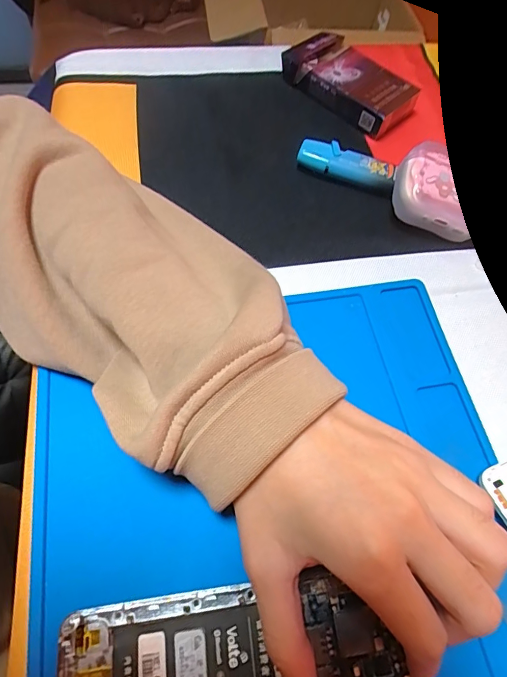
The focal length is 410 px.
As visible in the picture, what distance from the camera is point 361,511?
0.138 meters

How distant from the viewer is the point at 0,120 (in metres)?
0.214

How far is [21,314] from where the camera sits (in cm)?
19.9

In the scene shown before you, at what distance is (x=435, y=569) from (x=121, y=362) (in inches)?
6.16

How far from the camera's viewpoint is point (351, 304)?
246 millimetres

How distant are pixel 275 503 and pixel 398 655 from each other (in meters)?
0.085

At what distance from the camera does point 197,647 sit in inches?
6.57

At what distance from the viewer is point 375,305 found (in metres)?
0.249

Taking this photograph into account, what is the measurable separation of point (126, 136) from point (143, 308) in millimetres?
243

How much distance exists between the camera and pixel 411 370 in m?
0.233

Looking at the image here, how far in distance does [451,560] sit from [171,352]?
0.128 meters

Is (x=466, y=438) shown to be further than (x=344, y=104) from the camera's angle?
No

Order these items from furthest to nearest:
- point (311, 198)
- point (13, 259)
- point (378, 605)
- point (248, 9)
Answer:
point (248, 9)
point (311, 198)
point (13, 259)
point (378, 605)

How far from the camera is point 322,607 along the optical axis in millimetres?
174

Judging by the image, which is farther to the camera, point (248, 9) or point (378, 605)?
point (248, 9)

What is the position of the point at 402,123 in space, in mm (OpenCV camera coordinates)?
(119, -171, 326)

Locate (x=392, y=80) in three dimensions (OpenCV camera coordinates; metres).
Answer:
(0.108, -0.199, 0.315)

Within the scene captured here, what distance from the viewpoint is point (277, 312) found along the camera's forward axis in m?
0.176

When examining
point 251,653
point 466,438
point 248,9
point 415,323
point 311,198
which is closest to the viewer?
point 251,653

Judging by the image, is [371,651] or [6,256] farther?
[6,256]

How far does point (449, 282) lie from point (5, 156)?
0.262 metres

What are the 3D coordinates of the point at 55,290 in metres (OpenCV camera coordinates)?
(-0.102, -0.024, 0.209)

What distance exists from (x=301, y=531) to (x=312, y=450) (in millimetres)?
29
